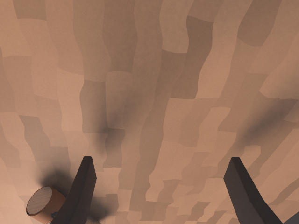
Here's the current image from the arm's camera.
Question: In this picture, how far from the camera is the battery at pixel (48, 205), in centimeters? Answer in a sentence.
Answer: The battery at pixel (48, 205) lies at roughly 13.2 cm from the camera.

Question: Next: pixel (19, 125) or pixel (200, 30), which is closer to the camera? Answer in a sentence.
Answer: Looking at pixel (19, 125) and pixel (200, 30), what sits nearer the lens is pixel (200, 30).

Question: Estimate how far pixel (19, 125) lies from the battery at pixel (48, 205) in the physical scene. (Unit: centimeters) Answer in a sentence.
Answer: The direct distance between the battery at pixel (48, 205) and pixel (19, 125) works out to 5.9 cm.

